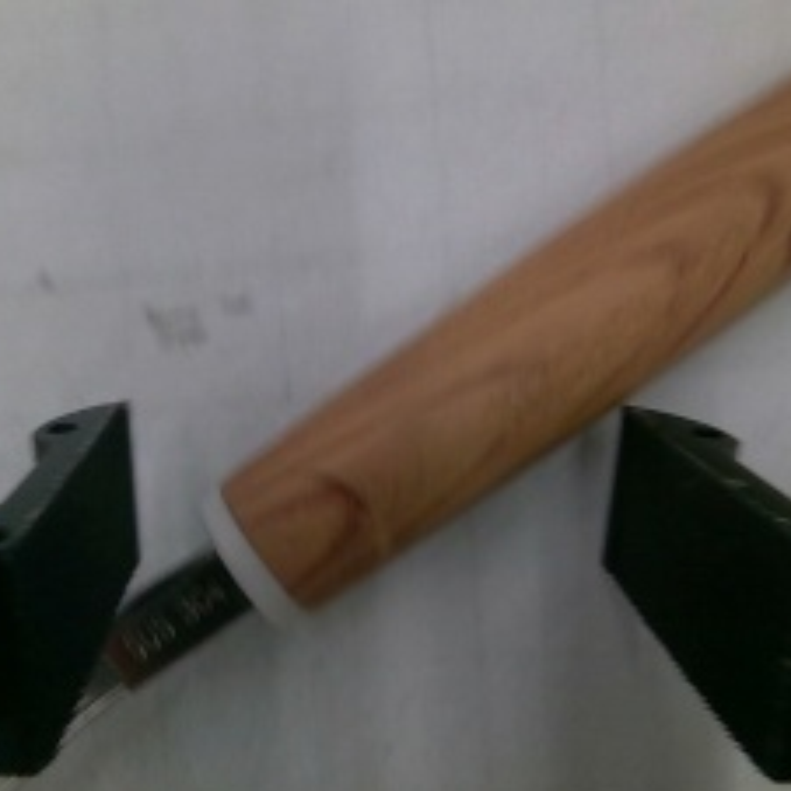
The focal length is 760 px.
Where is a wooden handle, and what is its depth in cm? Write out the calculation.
Pixel: (684, 250)
Edge pixels: (599, 212), (695, 345)
Span in pixels = √((695 − 599)² + (345 − 212)²) = 164 px
Physical span ≈ 1.9 cm
Distance = focal length × physical span / span in pixels = 760 × 1.9 / 164 = 8.8 cm
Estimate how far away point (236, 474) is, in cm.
9.0
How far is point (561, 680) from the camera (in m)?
0.10
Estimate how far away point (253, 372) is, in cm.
10.7
